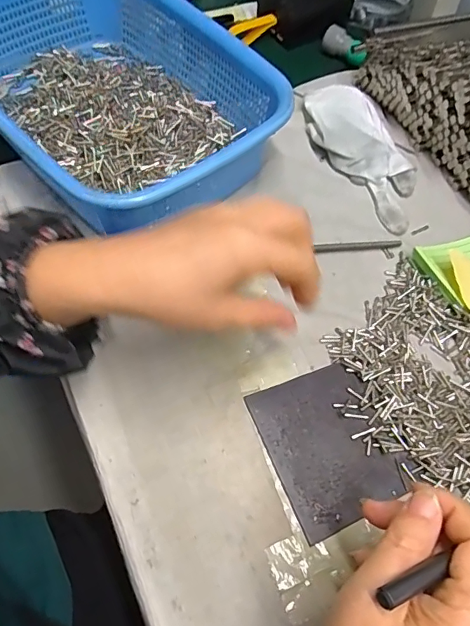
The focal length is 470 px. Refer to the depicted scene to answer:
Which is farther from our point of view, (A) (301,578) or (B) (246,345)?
(B) (246,345)

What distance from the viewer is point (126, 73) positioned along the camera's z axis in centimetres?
49.1

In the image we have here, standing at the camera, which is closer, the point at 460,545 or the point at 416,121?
the point at 460,545

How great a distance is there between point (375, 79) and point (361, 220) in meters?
0.16

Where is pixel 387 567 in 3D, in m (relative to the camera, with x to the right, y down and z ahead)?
(0.066, 0.111, 0.196)

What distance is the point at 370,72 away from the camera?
0.49 metres

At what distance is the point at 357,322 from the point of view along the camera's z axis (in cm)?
37.2

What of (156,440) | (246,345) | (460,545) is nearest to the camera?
(460,545)

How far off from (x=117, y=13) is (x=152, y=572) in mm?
510

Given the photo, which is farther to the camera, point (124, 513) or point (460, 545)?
point (124, 513)

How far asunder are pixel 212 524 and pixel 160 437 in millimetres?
67

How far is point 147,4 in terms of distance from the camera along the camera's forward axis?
1.550 feet

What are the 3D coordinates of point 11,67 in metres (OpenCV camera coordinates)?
(-0.221, -0.240, 0.489)

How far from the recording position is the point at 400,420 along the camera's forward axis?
1.070ft

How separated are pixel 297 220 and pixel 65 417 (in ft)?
2.89

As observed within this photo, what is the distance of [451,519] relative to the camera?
0.680 feet

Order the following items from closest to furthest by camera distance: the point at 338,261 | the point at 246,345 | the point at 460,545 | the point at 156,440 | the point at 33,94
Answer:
1. the point at 460,545
2. the point at 156,440
3. the point at 246,345
4. the point at 338,261
5. the point at 33,94

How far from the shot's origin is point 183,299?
246mm

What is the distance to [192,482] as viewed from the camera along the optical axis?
0.30m

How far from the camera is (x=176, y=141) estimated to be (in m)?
0.43

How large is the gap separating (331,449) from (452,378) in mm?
112

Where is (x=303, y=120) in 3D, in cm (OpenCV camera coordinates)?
(6.7, -18.7, 48.8)

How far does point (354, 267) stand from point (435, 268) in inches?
2.47
